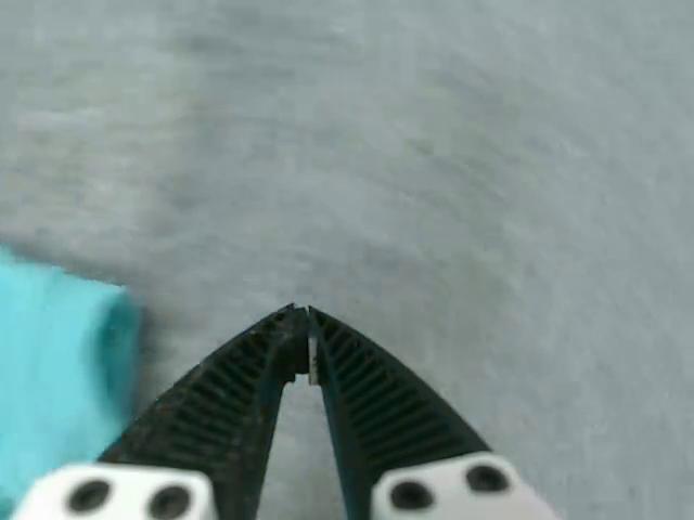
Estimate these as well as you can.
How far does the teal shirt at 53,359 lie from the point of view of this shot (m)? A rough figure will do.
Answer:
0.16
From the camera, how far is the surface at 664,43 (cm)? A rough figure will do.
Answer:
25
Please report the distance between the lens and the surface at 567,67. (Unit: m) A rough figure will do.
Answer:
0.23
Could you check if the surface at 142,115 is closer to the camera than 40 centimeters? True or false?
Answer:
True
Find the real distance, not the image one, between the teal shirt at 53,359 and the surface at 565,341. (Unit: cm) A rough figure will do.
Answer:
20
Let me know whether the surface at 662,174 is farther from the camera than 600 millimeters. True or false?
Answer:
False
